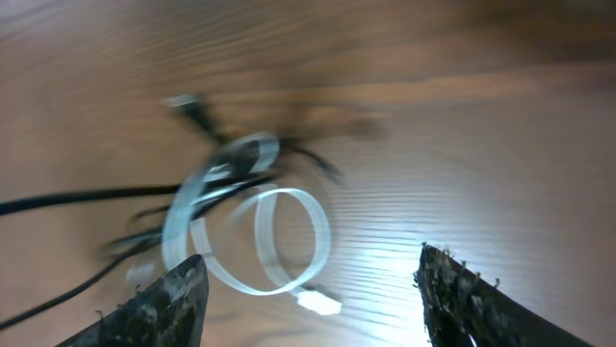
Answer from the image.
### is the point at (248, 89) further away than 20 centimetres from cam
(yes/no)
yes

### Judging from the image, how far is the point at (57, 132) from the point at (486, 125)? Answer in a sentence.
I'd say 56.3 centimetres.

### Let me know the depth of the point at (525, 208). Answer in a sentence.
The camera is 18.8 centimetres from the point at (525, 208).

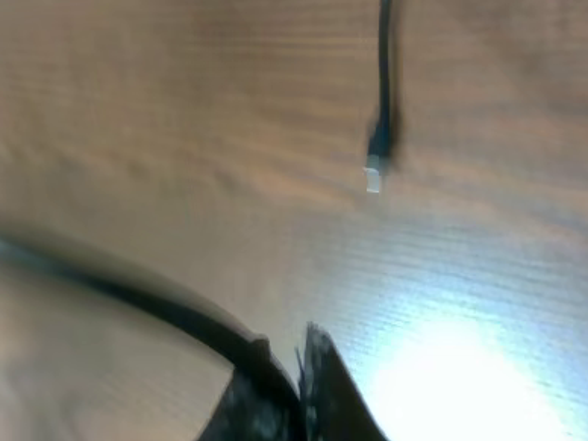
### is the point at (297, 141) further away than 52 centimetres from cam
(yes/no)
no

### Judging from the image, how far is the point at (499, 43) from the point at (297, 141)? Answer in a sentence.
I'd say 10.8 centimetres.

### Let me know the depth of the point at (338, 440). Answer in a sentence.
The camera is 6.1 centimetres from the point at (338, 440).

